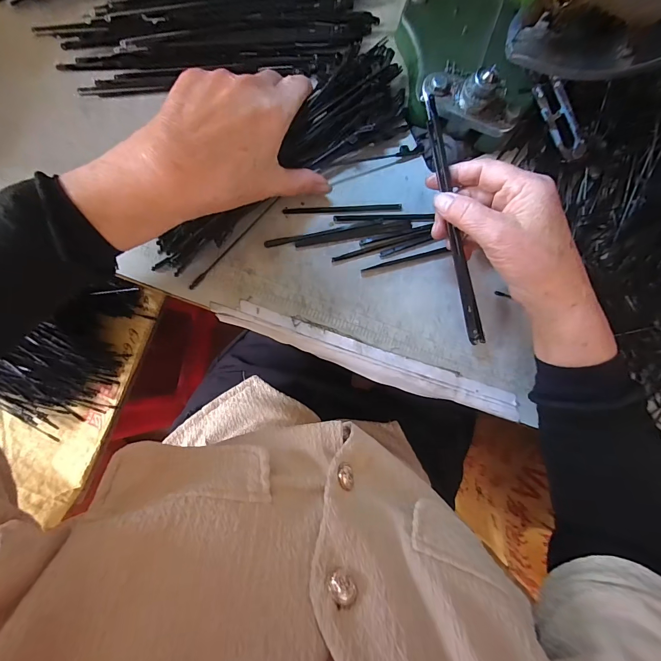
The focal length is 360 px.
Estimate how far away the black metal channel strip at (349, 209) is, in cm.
30.2
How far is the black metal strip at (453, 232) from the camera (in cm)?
27.4
